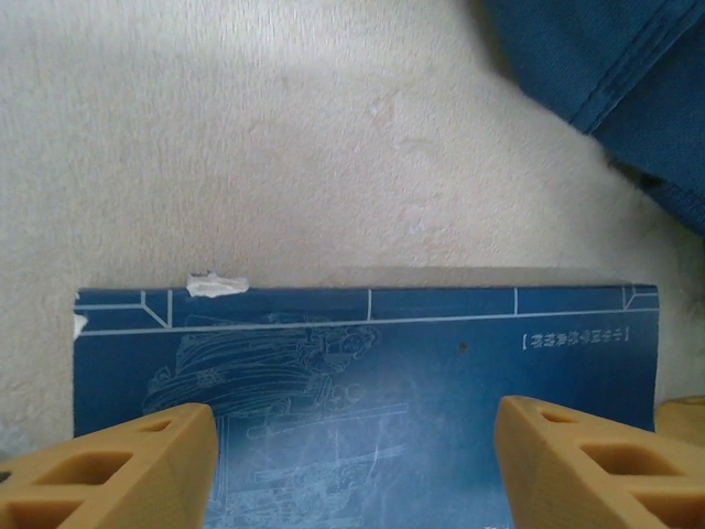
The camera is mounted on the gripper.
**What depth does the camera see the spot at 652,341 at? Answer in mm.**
153

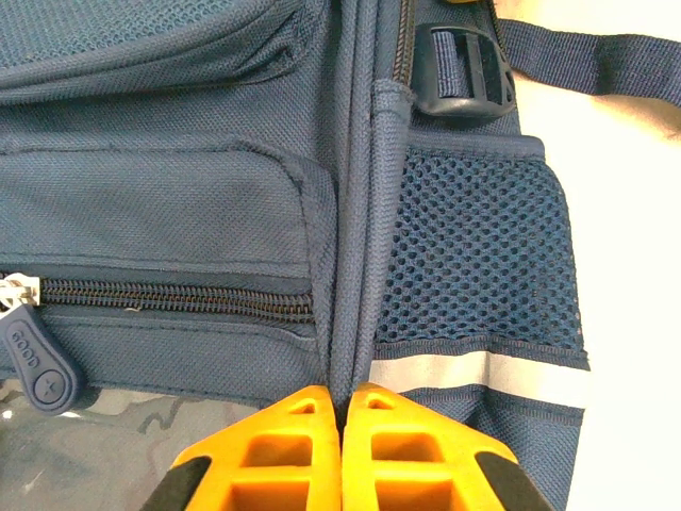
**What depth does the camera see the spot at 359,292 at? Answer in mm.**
90

